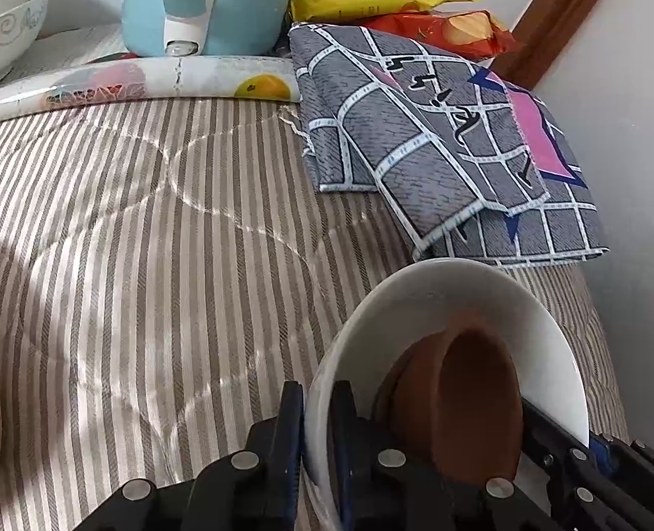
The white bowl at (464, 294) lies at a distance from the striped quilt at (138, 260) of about 14.5 cm.
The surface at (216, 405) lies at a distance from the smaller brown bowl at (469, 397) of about 10.0 cm.
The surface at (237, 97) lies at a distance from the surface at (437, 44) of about 17.1 cm.
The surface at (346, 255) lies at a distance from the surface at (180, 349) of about 9.8 cm.
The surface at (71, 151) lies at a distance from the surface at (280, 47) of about 20.2 cm.
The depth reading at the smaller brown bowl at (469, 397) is 11.8 cm.
